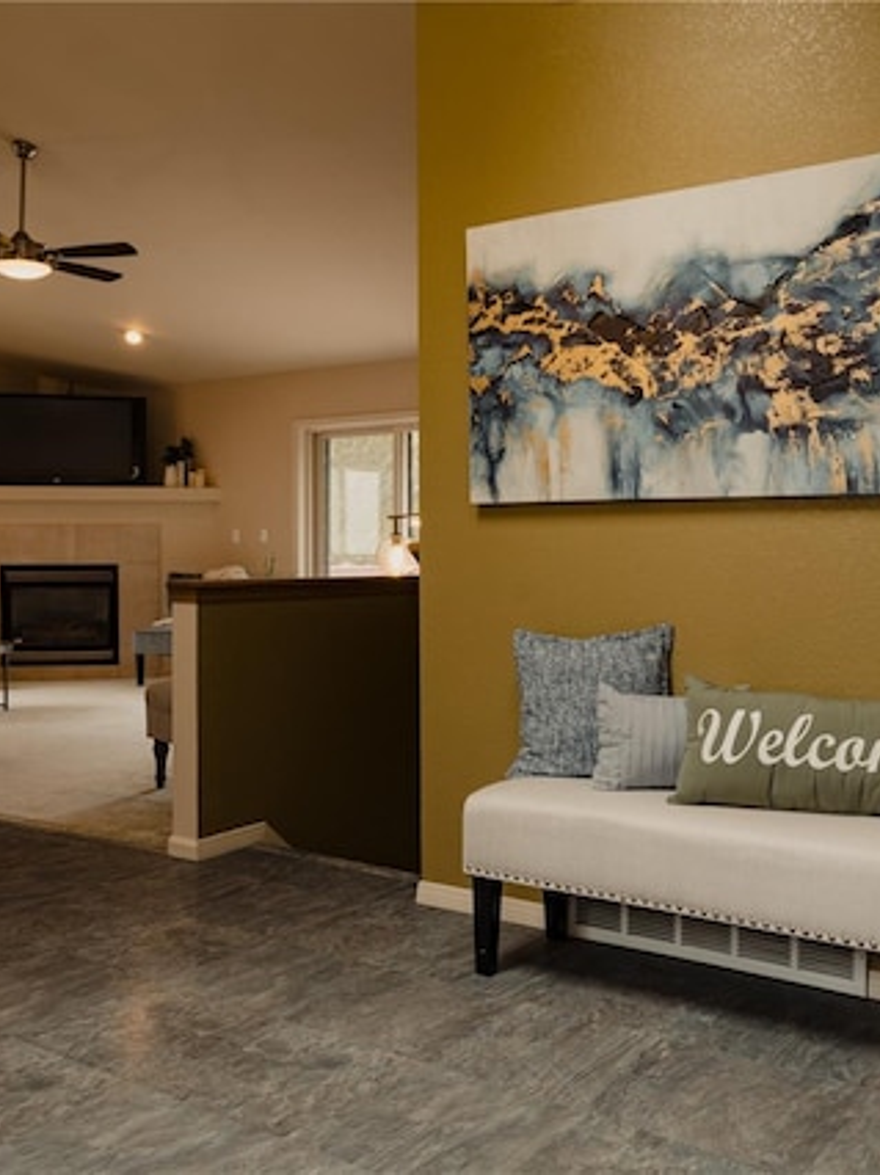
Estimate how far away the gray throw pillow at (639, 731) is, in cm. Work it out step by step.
Endpoints: (606, 684), (606, 790)
True span ≈ 26.4 cm
Span in the image = 790 - 684 = 106 px
Focal length ≈ 1170 px
Depth = focal length * true span / span in the image = 1170 * 26.4 / 106 = 291.4 cm
